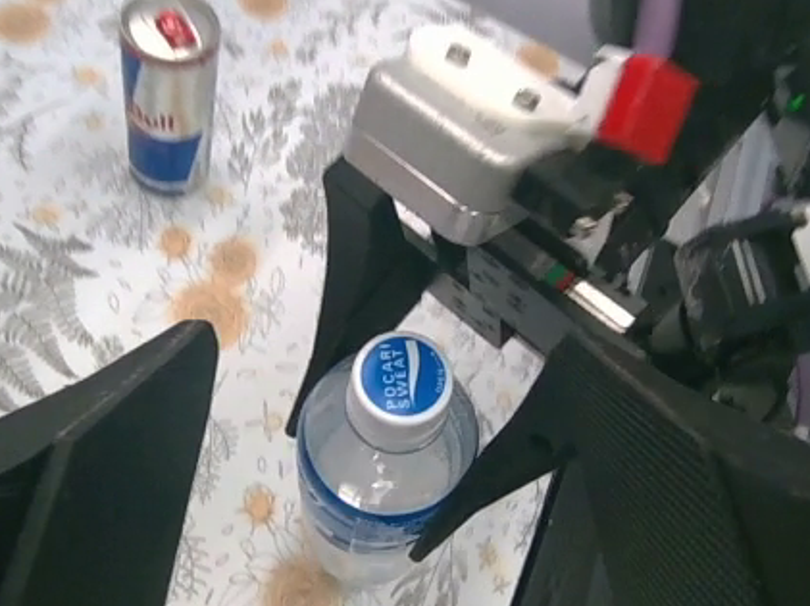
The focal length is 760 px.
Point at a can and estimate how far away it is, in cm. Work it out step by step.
Location: (168, 25)
Endpoints: (125, 87), (215, 93)
Apparent size = √((215 - 125)² + (93 - 87)²) = 90 px
Physical size ≈ 4.9 cm
Distance from the camera = focal length × physical size / apparent size = 760 × 4.9 / 90 = 41.4 cm
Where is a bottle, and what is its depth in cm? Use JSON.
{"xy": [387, 439], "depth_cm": 21.7}
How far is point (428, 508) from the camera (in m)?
0.24
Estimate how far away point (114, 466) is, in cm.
10.2
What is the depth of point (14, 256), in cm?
45.2
